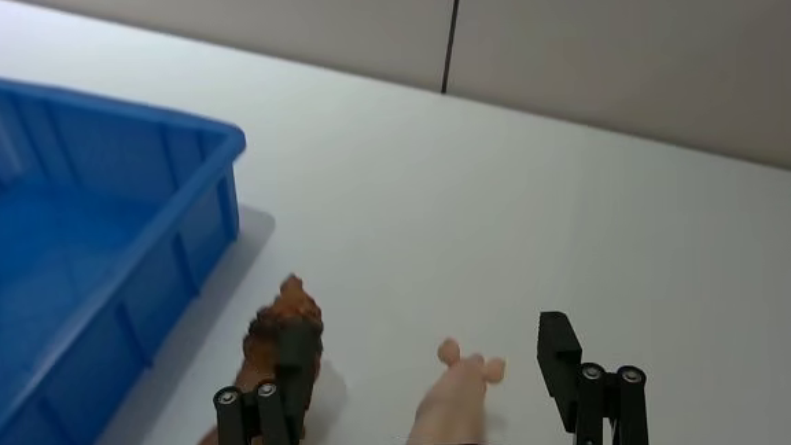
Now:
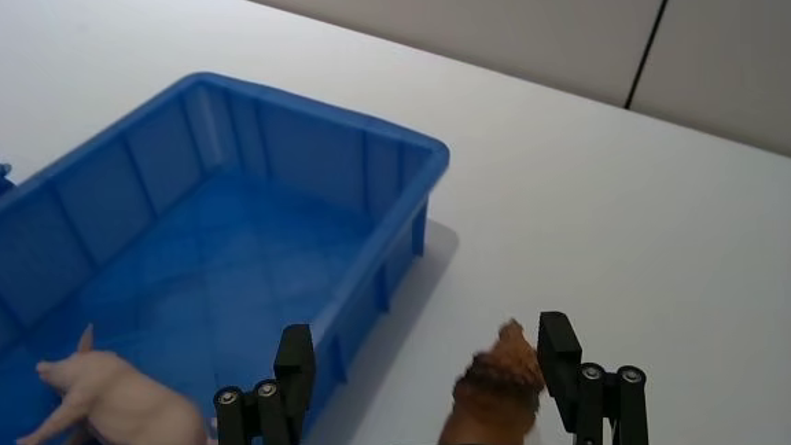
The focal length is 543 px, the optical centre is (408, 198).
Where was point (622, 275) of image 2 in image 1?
[427, 237]
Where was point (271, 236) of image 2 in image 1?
[77, 239]
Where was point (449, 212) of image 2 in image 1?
[267, 198]
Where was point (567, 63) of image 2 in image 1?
[382, 56]
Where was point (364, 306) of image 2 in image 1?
[165, 288]
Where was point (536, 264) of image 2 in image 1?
[348, 236]
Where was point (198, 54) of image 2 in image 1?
[0, 67]
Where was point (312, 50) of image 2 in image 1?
[130, 58]
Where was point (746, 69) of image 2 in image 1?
[529, 50]
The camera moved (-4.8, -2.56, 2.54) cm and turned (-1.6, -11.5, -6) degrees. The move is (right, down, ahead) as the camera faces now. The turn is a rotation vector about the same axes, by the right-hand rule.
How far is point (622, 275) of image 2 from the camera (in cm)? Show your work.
Match in image 1: (427, 237)
Lens distortion: small
Without the rotation = (427, 237) rotated by (1.6, 11.5, 6) degrees = (535, 230)
Disparity in x = 535 − 622 = -87 px
Pixels from centre = 535 − 408 = 127 px
Depth = (focal length × move right − pixels from centre × move ahead) ÷ disparity = (543 × (-4.8) − 127 × 2.54) ÷ (-87) = (-2606.4 − 322.58) ÷ (-87) = -2928.98 ÷ (-87) = 33.7 cm
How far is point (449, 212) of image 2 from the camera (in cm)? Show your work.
Match in image 1: (267, 198)
Lens distortion: small
Without the rotation = (267, 198) rotated by (1.6, 11.5, 6) degrees = (380, 174)
Disparity in x = 380 − 449 = -69 px
Pixels from centre = 380 − 408 = -28 px
Depth = (focal length × move right − pixels from centre × move ahead) ÷ disparity = (543 × (-4.8) − (-28) × 2.54) ÷ (-69) = (-2606.4 − (-71.12)) ÷ (-69) = -2535.28 ÷ (-69) = 36.7 cm
